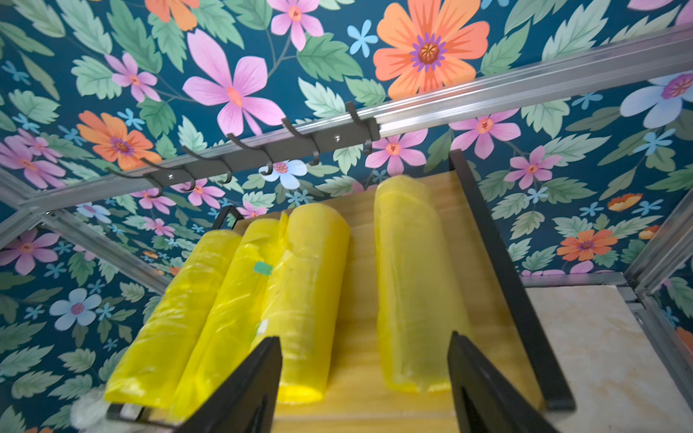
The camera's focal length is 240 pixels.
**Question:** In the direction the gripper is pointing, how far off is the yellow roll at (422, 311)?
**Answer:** roughly 4.2 centimetres

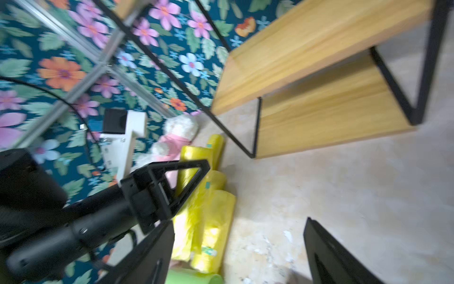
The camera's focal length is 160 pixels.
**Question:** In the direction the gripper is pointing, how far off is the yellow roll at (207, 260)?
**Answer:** roughly 10.1 centimetres

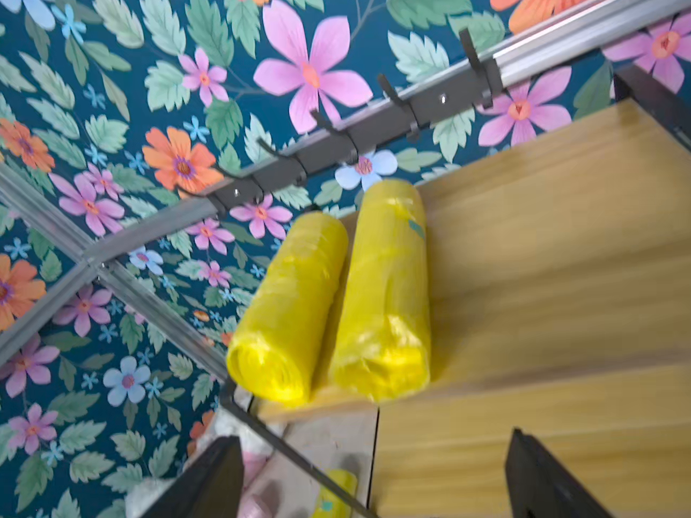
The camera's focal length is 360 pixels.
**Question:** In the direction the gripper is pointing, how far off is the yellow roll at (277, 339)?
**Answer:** roughly 9.3 centimetres

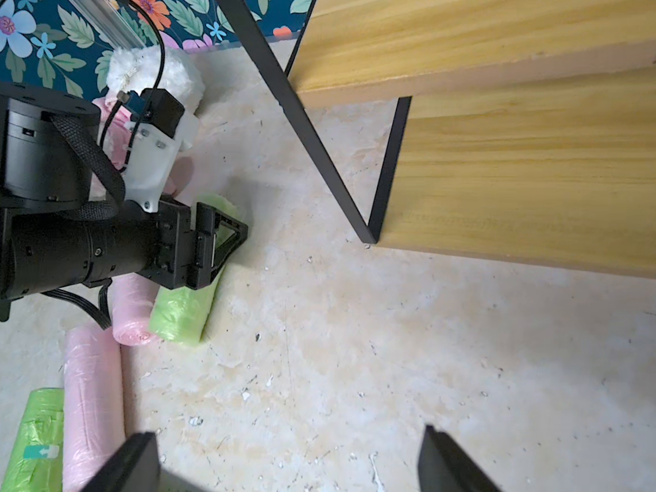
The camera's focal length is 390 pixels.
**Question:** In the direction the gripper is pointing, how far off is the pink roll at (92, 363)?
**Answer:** roughly 21.2 centimetres

